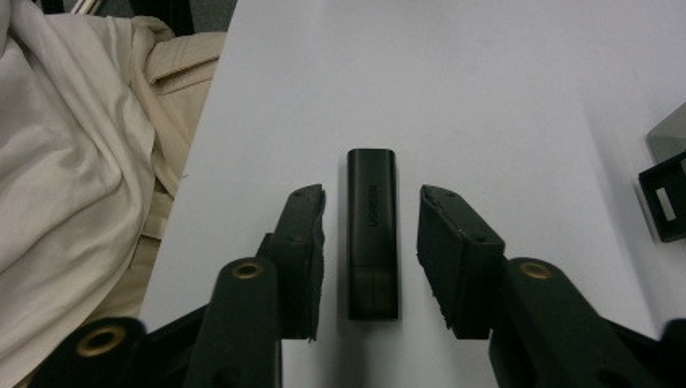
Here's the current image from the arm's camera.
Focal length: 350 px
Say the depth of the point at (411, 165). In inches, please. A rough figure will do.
approx. 6 inches
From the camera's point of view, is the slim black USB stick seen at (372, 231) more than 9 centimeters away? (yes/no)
yes
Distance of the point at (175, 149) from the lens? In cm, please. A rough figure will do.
approx. 24 centimeters
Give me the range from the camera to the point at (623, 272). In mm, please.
approx. 122 millimeters
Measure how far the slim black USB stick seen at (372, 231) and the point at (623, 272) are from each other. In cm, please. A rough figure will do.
approx. 9 centimeters
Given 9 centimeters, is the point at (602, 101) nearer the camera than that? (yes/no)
no
